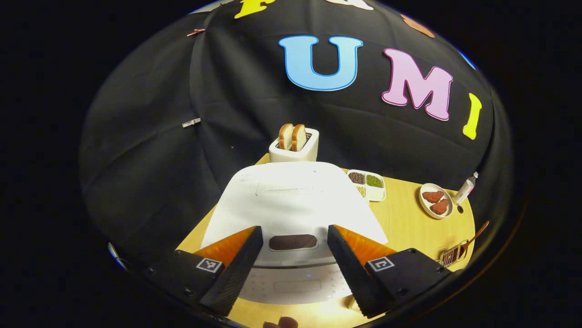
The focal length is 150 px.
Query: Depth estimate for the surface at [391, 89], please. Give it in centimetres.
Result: 37.9
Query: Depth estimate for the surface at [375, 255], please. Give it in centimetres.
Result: 7.6
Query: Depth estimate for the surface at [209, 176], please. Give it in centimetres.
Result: 85.4
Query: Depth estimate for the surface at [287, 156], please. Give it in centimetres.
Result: 41.9
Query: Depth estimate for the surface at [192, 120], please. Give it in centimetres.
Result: 62.8
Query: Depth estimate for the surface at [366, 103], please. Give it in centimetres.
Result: 45.9
